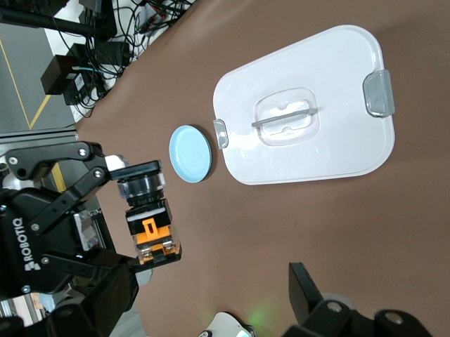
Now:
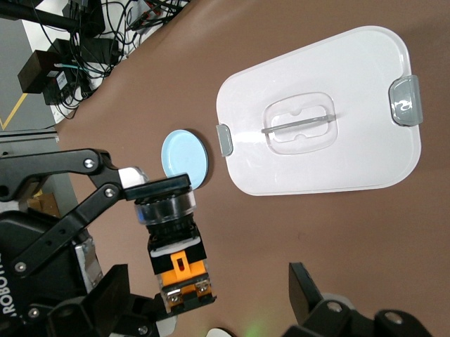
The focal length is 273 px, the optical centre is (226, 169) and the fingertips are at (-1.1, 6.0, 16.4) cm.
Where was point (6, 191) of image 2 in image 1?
[24, 172]
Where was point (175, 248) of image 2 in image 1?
[145, 215]
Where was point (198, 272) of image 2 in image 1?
[164, 234]
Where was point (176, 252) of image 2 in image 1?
[146, 218]
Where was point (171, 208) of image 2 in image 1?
[144, 185]
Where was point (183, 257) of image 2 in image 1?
[152, 222]
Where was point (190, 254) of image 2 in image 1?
[157, 220]
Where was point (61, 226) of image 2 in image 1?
[63, 198]
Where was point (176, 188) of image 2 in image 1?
[148, 171]
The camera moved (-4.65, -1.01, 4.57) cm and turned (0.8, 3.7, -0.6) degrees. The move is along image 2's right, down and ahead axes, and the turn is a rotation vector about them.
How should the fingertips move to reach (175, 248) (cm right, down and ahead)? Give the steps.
In image 1: (145, 215)
Lens distortion: small
With the camera's turn undone = (145, 215) rotated by (-0.8, -3.7, 0.6) degrees = (125, 219)
Parallax in x = 125 - 175 = -50 px
Pixels from centre = 125 - 226 = -101 px
Depth = (focal length × move right - pixels from centre × move ahead) / parallax = (273 × (-4.65) - (-101) × 4.57) / (-50) = (-1269.45 - (-461.57)) / (-50) = -807.88 / (-50) = 16.2 cm
Right of the camera = (x - centre x) × depth / focal length = (175 - 226) × 16.2 / 273 = -3.0 cm
Down from the camera = (y - centre y) × depth / focal length = (248 - 169) × 16.2 / 273 = 4.7 cm
From the fingertips = (right, down, depth) - fingertips = (-3.0, 4.7, 16.2) - (-1.1, 6.0, 16.4) = (-1.9, -1.3, -0.2) cm
Would the fingertips close on that exact spot? maybe
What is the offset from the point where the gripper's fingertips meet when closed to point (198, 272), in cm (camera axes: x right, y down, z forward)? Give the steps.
In image 1: (164, 234)
Lens distortion: small
With the camera's turn undone = (164, 234) rotated by (-0.8, -3.7, 0.6) degrees = (144, 238)
Parallax in x = 144 - 198 = -54 px
Pixels from centre = 144 - 226 = -82 px
Depth = (focal length × move right - pixels from centre × move ahead) / parallax = (273 × (-4.65) - (-82) × 4.57) / (-54) = (-1269.45 - (-374.74)) / (-54) = -894.71 / (-54) = 16.6 cm
Right of the camera = (x - centre x) × depth / focal length = (198 - 226) × 16.6 / 273 = -1.7 cm
Down from the camera = (y - centre y) × depth / focal length = (272 - 169) × 16.6 / 273 = 6.3 cm
From the fingertips = (right, down, depth) - fingertips = (-1.7, 6.3, 16.6) - (-1.1, 6.0, 16.4) = (-0.6, 0.3, 0.2) cm
Would the fingertips close on that exact spot? yes
